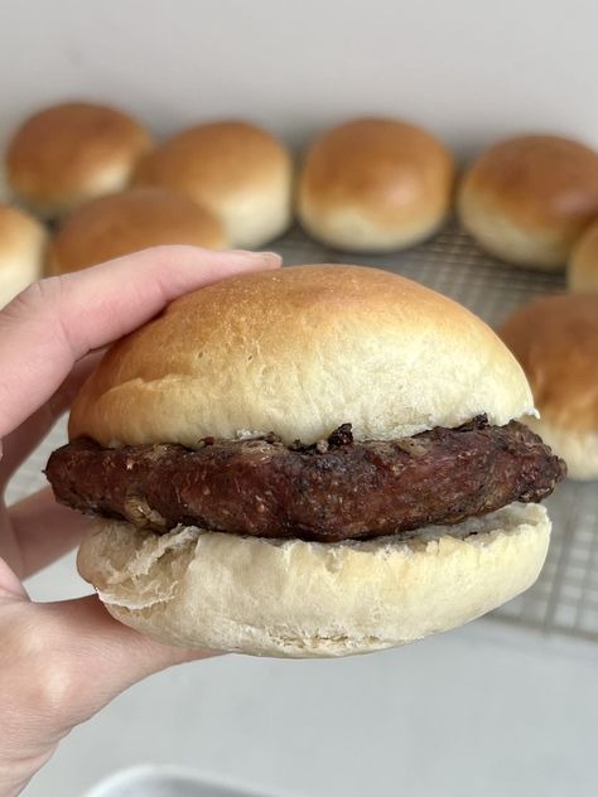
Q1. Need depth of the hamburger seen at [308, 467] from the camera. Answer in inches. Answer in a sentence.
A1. The camera is separated from the hamburger seen at [308, 467] by 10.9 inches.

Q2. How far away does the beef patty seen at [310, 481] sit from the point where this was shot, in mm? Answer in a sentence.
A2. Along the camera's viewing axis, the beef patty seen at [310, 481] is 275 millimetres out.

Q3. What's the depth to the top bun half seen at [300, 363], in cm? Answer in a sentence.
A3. The top bun half seen at [300, 363] is at a depth of 28.1 centimetres.

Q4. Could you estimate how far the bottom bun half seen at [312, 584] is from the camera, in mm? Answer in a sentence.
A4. The distance from the camera to the bottom bun half seen at [312, 584] is 274 millimetres.

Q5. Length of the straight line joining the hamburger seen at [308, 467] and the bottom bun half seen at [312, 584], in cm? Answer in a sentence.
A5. The distance separating the hamburger seen at [308, 467] and the bottom bun half seen at [312, 584] is roughly 2.4 centimetres.

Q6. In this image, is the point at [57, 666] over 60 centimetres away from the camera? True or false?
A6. false

